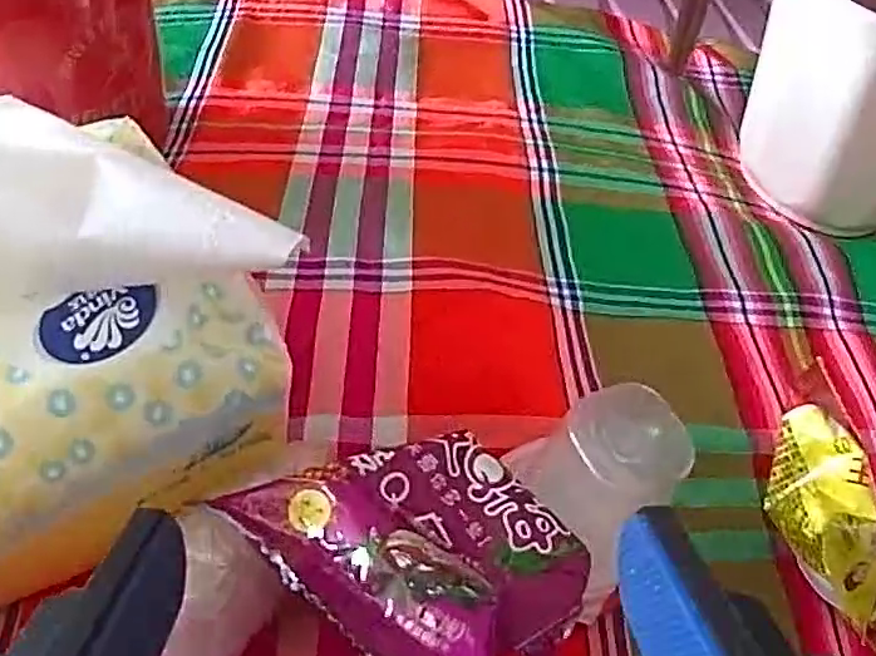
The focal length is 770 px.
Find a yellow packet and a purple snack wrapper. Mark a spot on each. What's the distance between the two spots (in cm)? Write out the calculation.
Yellow packet: at (823, 504), depth ≈ 14.5 cm
Purple snack wrapper: at (447, 482), depth ≈ 14.7 cm
Difference in the image plane ≈ 8.3 cm
Depth difference = 14.7 − 14.5 = 0.2 cm
Straight-line distance = √(difference in the image plane² + depth difference²) = √(8.3² + 0.2²) = 8.3 cm
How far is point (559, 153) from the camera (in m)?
0.283
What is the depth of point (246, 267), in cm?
13.0
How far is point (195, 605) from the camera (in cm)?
13.2
